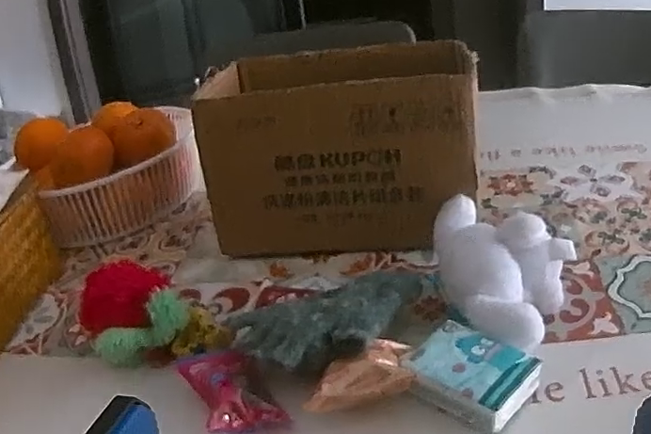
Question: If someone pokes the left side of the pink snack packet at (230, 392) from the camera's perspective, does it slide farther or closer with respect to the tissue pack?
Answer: closer

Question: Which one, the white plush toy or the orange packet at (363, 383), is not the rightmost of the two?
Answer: the orange packet

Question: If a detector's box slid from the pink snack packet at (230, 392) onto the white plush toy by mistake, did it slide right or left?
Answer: right

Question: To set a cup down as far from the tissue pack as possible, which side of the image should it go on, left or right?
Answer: left

